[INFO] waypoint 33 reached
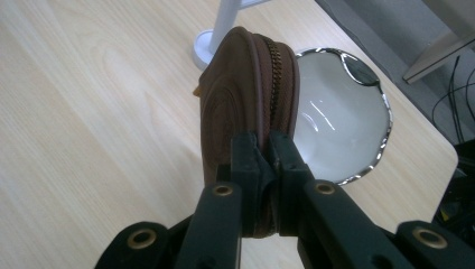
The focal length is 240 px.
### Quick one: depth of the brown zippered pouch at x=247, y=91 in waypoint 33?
11.2 cm

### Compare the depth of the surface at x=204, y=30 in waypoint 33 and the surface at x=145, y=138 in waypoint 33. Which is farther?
the surface at x=204, y=30 in waypoint 33

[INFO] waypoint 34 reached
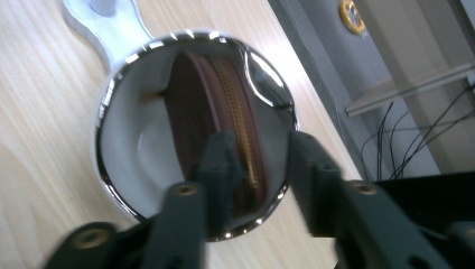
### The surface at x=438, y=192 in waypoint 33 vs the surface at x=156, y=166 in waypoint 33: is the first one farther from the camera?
yes

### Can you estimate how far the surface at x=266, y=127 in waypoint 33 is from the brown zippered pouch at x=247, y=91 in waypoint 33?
2.0 cm

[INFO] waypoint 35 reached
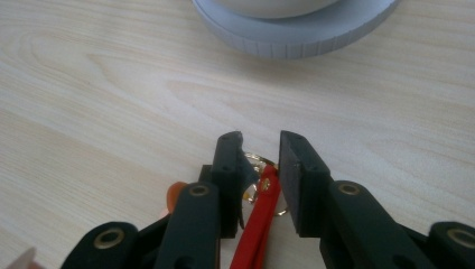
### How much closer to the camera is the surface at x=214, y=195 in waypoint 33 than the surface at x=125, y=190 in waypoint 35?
10.5 cm

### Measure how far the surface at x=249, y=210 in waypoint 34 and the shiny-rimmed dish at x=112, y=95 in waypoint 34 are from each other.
9.6 cm

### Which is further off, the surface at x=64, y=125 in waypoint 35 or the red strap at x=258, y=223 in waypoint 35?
the surface at x=64, y=125 in waypoint 35

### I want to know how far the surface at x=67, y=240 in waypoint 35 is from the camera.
17.3 cm

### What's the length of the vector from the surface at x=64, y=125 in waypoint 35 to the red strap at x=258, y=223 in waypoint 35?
17.5 cm

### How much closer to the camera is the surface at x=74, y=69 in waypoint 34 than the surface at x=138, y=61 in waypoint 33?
8.5 cm

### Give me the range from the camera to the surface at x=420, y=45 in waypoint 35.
15.5 cm

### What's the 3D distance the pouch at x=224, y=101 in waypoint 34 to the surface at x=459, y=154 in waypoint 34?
164.9 cm

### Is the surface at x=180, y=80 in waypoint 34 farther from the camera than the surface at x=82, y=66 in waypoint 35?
no

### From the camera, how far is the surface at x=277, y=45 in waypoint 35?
16.3 cm

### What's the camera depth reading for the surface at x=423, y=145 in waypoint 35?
14.0 cm

